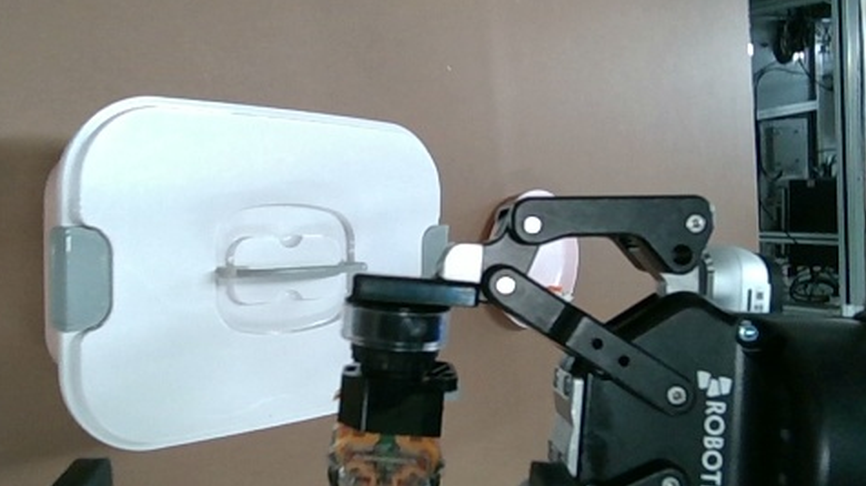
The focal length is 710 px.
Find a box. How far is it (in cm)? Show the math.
Pixel: (175, 337)
Opposite edges: (242, 106), (242, 432)
Size in the image = 432 - 106 = 326 px
True size ≈ 23.7 cm
Distance = focal length · true size / size in the image = 710 · 23.7 / 326 = 51.6 cm
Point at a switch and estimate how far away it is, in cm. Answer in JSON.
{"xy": [393, 454], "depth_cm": 23.9}
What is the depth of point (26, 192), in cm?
55.9
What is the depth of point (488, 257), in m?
0.245
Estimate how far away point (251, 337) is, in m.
0.519
